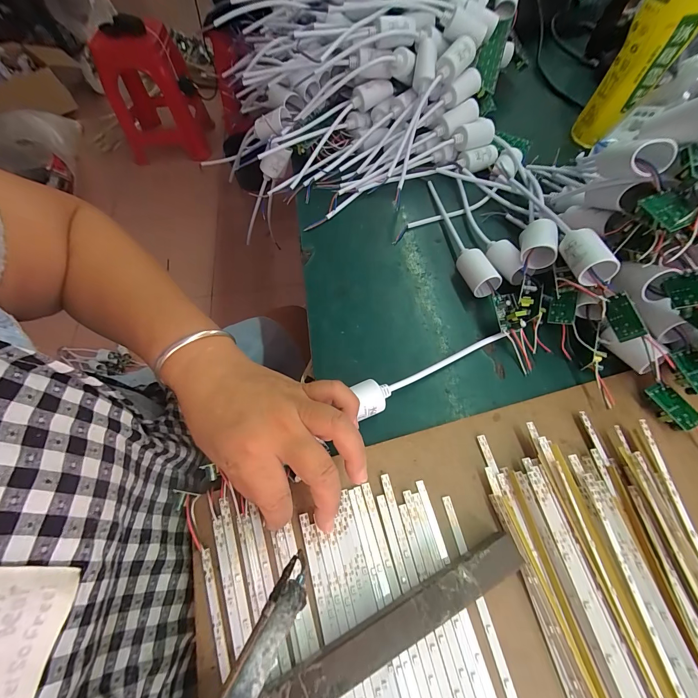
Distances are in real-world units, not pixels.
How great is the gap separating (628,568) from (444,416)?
142 millimetres

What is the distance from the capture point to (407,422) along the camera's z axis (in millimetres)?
262

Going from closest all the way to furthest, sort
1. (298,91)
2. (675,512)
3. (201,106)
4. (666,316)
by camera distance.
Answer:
(675,512), (666,316), (298,91), (201,106)

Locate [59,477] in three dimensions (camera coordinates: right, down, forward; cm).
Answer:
(-14.2, 6.3, 15.5)

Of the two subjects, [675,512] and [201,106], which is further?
[201,106]

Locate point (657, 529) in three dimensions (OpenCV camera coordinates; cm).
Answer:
(20.9, 12.2, 21.4)

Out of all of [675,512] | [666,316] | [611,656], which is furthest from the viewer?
[666,316]

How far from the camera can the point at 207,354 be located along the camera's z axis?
0.732 ft

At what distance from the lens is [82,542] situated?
0.16m

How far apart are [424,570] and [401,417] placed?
0.342ft

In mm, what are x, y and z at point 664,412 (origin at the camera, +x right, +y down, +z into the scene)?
(255, 51, 256)

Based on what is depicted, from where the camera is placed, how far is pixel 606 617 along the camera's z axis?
19.0 centimetres

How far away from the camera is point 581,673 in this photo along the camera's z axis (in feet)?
0.60

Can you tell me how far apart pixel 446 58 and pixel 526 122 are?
0.880 feet

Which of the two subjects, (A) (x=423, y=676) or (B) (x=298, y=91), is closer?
(A) (x=423, y=676)

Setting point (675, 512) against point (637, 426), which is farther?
point (637, 426)

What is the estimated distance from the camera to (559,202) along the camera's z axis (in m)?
0.33

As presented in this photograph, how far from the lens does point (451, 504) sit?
9.08 inches

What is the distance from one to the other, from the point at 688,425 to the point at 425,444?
0.665ft

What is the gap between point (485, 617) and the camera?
20.1cm

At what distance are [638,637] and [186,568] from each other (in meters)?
0.30

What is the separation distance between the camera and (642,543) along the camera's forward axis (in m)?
0.21

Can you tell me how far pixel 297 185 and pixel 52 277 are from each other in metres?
0.28
